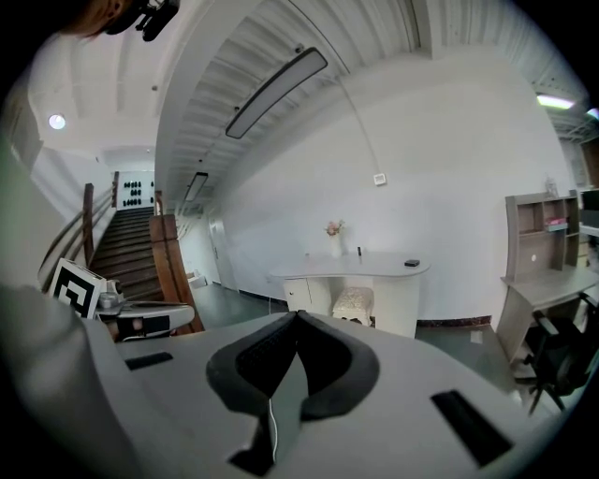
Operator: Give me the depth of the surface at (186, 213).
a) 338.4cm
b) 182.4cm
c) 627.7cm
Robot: a
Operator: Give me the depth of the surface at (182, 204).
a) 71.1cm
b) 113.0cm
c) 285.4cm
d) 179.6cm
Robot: c
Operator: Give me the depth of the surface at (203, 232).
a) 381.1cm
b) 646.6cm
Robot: a
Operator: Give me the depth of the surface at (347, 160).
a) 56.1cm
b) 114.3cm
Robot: b
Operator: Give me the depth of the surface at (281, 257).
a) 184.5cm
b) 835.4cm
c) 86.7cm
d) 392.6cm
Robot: a
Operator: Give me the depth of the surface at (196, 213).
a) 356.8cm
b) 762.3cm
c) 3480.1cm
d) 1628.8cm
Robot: a
